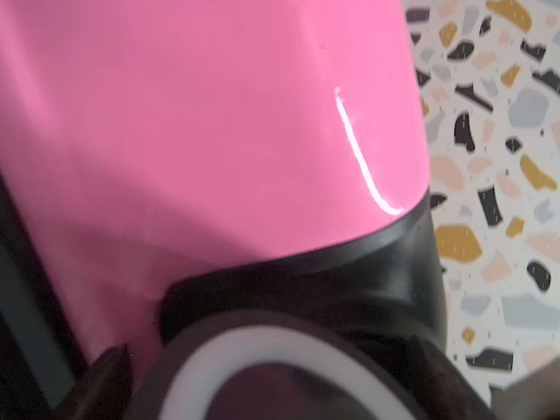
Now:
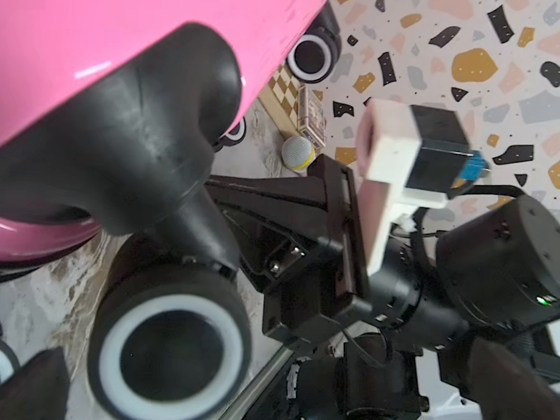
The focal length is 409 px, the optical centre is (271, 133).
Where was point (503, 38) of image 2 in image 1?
[491, 222]
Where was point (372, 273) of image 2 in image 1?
out of view
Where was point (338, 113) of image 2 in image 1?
hidden
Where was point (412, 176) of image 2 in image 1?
out of view
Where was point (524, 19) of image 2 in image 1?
[515, 207]
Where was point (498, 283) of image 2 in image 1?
out of view
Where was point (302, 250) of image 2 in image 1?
out of view
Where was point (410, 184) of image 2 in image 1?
out of view
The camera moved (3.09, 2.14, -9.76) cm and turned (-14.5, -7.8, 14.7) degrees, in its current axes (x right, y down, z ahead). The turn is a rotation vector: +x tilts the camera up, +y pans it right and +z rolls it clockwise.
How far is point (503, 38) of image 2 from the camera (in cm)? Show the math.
Match in image 1: (491, 222)
Lens distortion: small, but non-square pixels can throw off triangulation
Depth ≈ 62.5 cm
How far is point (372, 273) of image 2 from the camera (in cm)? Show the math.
Match in image 1: out of view, so can't triangulate
Depth ≈ 22.0 cm
